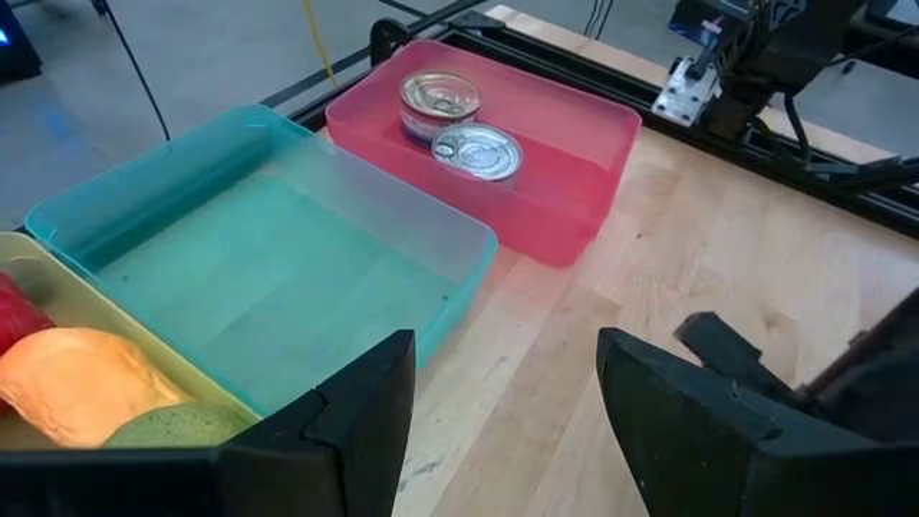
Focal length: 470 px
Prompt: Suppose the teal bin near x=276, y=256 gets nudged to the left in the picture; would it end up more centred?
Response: no

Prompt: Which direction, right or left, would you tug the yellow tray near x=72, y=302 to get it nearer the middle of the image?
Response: right

